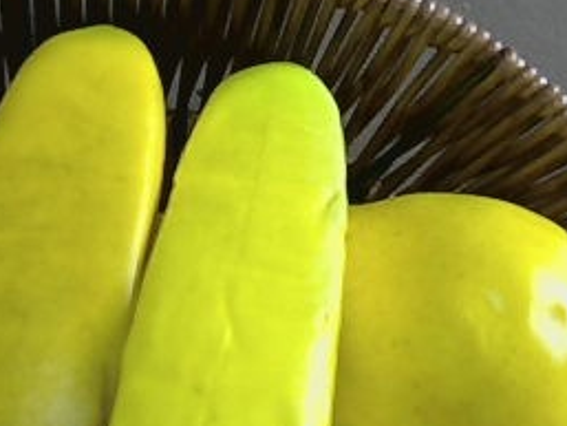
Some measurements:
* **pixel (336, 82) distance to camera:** 24.5 cm
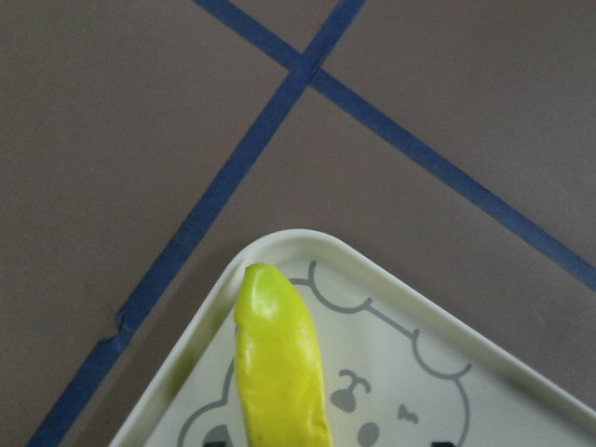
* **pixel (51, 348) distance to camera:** 16.5 cm
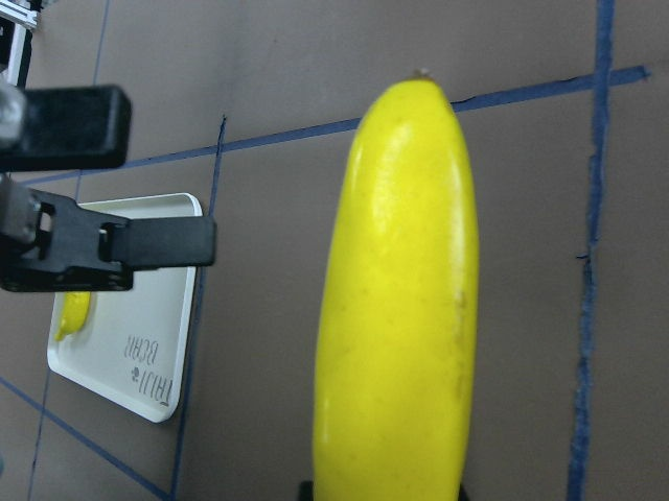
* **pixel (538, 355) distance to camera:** 30.4 cm
